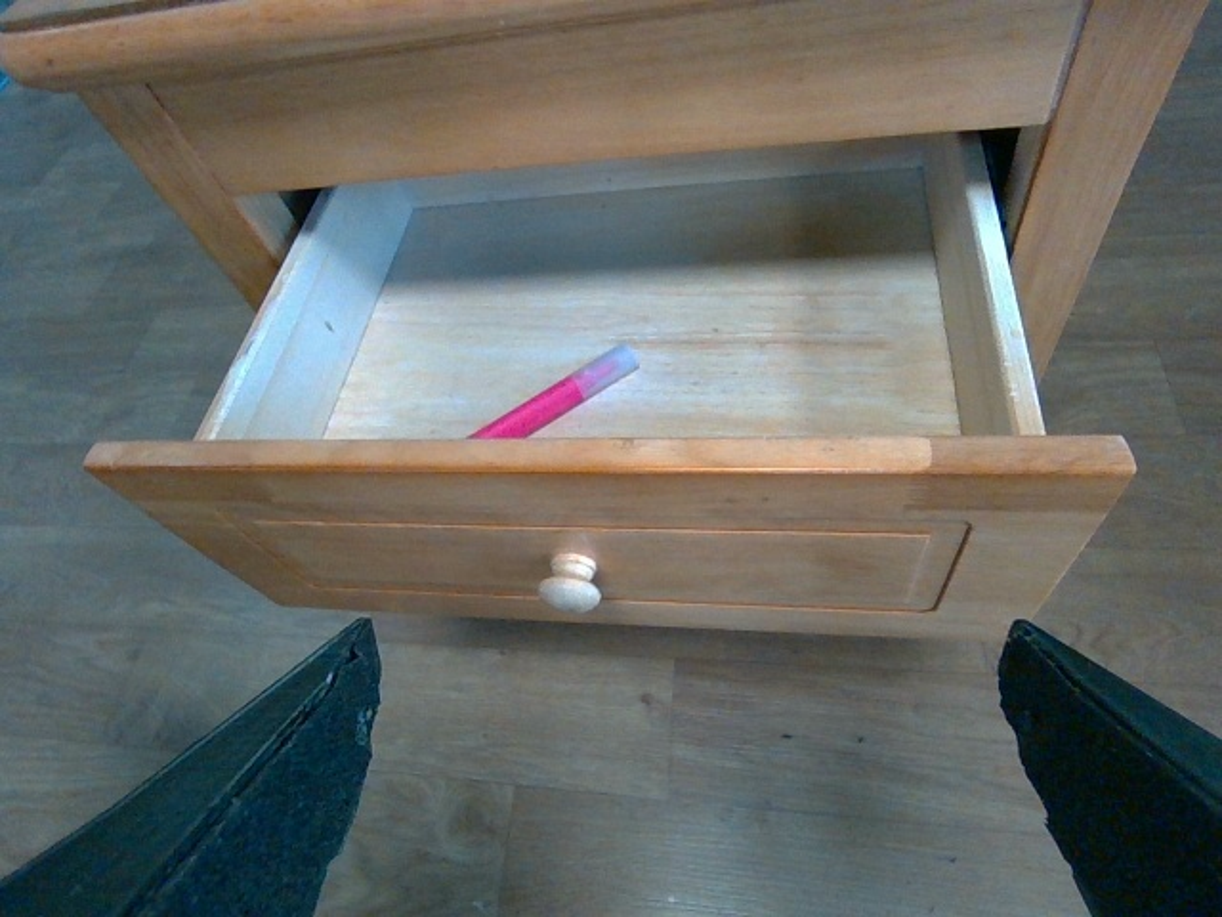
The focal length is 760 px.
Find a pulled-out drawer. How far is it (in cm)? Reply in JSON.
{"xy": [611, 461], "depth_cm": 24.6}
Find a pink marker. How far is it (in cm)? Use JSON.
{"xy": [554, 398], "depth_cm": 39.2}
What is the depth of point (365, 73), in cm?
30.9
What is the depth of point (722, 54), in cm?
28.3
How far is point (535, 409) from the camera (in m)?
0.390
